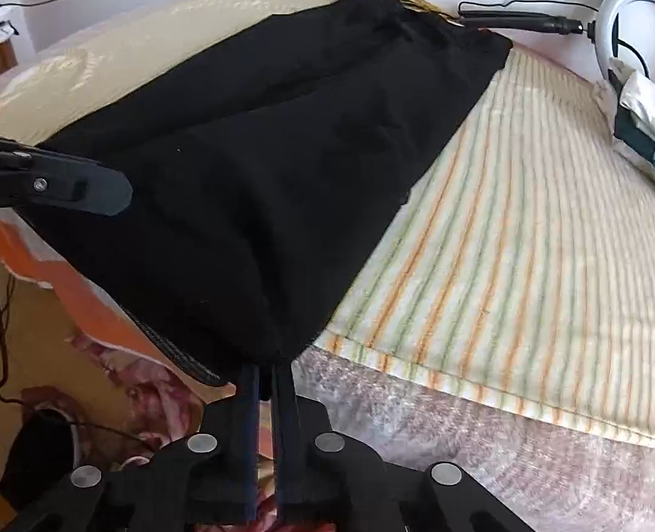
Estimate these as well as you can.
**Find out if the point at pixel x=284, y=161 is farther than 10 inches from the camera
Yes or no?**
No

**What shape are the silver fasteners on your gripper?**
Round

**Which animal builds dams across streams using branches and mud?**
Beavers build dams across streams using branches and mud.

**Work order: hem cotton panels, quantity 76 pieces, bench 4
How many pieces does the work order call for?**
76 pieces

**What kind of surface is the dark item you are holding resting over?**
Layered fabric, apparently bedding

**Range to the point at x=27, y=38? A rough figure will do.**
38 inches

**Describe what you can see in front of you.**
A black gripper is holding the edge of a piece of black cloth that lies across layered fabrics. To the right is a pale cloth with orange and green stripes, and crumpled reddish fabric and a dark cable are at the lower left. Part of another black mechanical arm or gripper comes in from the left edge.

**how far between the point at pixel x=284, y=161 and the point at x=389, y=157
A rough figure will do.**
2 inches

